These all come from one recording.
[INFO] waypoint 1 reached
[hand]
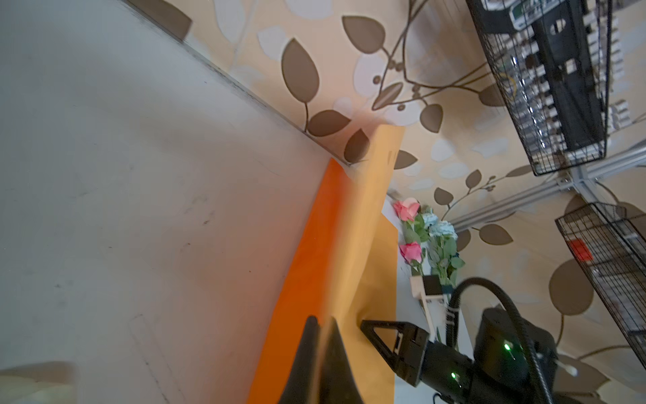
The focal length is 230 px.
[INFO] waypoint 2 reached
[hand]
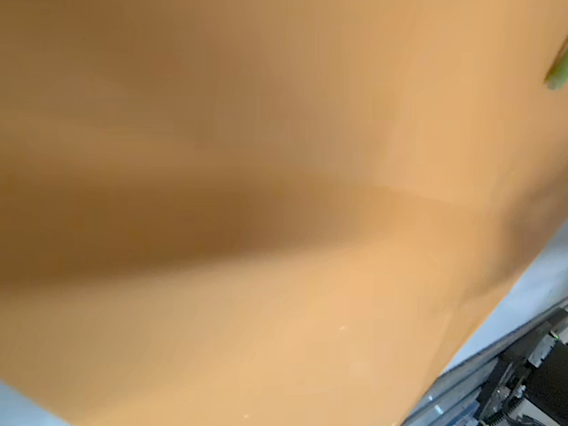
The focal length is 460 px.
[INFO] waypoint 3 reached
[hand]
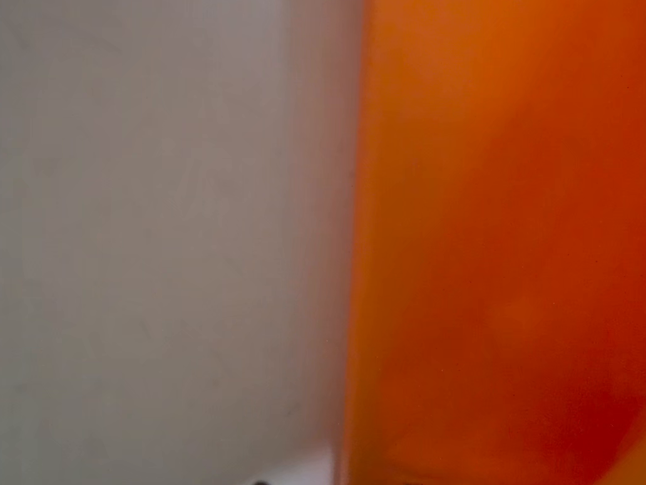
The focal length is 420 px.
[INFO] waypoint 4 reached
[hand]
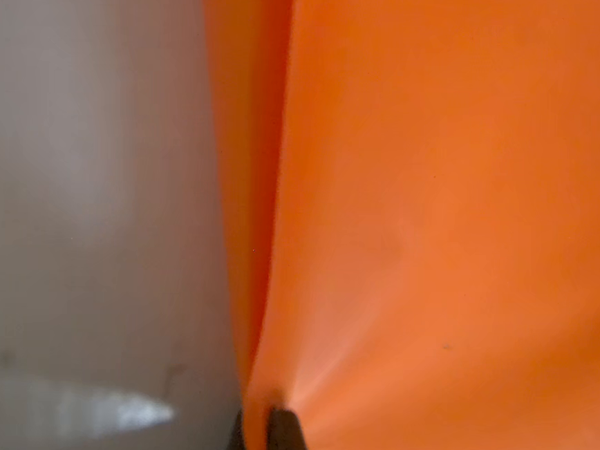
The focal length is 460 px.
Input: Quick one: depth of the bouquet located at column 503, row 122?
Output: 4.2 inches
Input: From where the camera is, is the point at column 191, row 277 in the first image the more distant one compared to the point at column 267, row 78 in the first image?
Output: No
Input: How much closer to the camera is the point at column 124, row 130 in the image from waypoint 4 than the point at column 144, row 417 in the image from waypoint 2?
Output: 1.4 inches
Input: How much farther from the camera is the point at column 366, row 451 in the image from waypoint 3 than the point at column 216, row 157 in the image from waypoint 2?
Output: 0.9 inches
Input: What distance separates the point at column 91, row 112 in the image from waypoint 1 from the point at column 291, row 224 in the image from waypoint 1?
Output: 10.8 inches
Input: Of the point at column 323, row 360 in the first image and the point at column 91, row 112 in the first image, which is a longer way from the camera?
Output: The point at column 91, row 112 in the first image
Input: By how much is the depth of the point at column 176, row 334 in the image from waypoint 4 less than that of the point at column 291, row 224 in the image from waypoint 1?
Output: 11.5 inches
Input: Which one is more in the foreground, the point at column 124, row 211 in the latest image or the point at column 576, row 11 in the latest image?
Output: The point at column 124, row 211 in the latest image
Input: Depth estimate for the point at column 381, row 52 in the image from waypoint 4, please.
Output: 3.4 inches
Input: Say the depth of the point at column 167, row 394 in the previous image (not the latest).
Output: 3.5 inches
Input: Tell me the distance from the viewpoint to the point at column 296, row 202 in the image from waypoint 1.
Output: 16.2 inches
